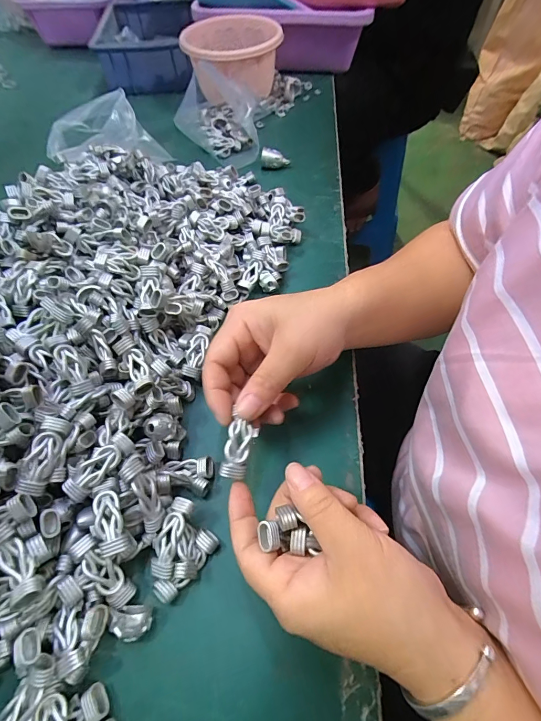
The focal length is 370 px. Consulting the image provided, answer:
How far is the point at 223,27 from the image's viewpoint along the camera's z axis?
1.869ft

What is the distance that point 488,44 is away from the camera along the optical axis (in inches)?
60.67

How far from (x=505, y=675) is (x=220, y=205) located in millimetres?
410

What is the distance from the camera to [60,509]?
0.236 m

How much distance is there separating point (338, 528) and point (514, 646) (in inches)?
3.61

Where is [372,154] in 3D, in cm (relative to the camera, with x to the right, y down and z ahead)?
(27.8, -56.0, 102.1)

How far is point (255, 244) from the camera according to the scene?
1.280ft

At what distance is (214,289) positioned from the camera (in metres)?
0.356

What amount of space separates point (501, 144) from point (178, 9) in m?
1.611

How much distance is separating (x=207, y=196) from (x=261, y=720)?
0.425 meters

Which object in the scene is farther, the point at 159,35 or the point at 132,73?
the point at 159,35

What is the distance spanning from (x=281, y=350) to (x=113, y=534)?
146mm

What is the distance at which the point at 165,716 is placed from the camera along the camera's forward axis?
200 millimetres

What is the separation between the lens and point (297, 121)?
1.922ft

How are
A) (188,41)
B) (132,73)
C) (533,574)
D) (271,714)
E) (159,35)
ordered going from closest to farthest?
(533,574)
(271,714)
(188,41)
(132,73)
(159,35)

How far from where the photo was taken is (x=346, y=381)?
31.3 centimetres

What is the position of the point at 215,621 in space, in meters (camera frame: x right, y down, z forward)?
(-0.032, 0.154, 0.220)

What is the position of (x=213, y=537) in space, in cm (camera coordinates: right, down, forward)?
(-3.7, 11.4, 24.1)

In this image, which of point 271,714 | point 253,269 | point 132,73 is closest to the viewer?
point 271,714

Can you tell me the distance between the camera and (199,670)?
0.685ft

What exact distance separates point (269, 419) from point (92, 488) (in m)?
0.117

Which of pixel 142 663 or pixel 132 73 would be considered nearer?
pixel 142 663

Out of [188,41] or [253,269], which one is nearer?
[253,269]
